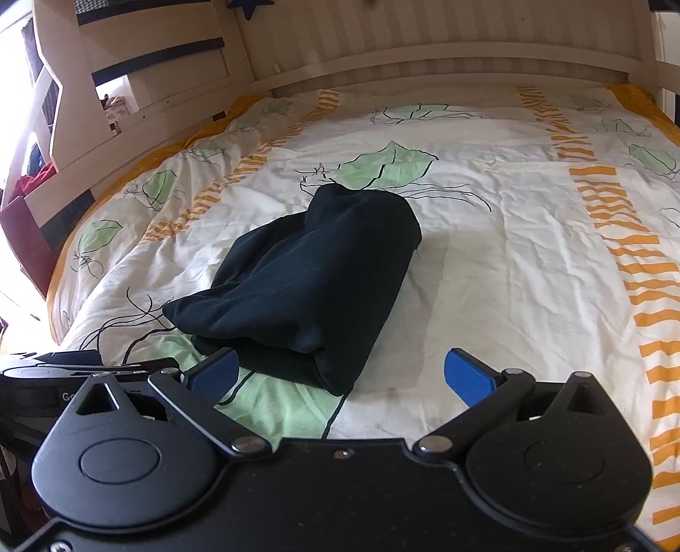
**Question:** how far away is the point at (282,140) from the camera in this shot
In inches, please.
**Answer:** 37.0 inches

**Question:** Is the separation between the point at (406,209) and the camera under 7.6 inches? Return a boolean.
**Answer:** false

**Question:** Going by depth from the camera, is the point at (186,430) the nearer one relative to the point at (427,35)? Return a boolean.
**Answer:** true

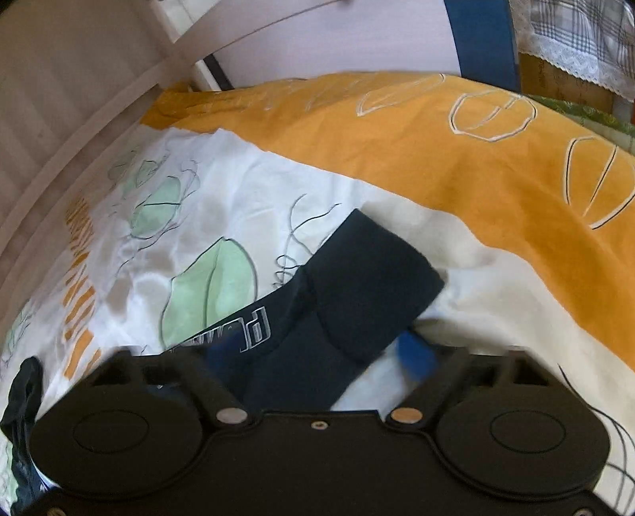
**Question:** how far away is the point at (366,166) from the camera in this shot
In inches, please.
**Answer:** 8.2 inches

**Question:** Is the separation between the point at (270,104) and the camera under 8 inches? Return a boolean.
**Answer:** false

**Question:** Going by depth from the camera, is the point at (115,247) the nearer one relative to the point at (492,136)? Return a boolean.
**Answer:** false

